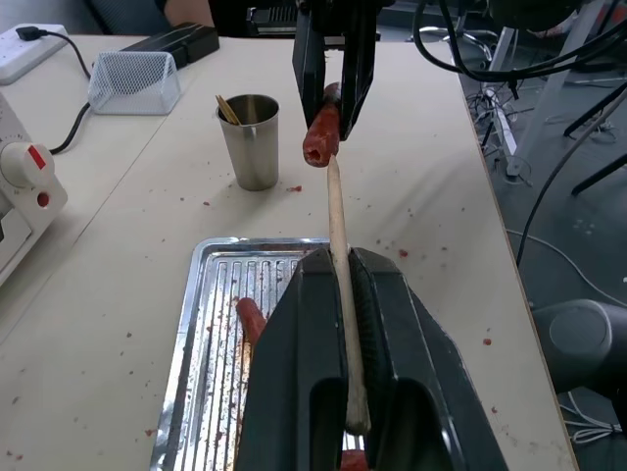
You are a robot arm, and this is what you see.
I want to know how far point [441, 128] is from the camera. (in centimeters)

Approx. 47.8 centimetres

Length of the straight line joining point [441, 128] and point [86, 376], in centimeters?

Approx. 44.8 centimetres

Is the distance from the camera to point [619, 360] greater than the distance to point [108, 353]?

Yep

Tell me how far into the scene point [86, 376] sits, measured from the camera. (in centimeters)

Approx. 26.4 centimetres

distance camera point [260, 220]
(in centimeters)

Approx. 37.0 centimetres

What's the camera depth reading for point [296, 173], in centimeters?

Approx. 42.2 centimetres

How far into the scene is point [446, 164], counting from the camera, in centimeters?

Approx. 42.4 centimetres

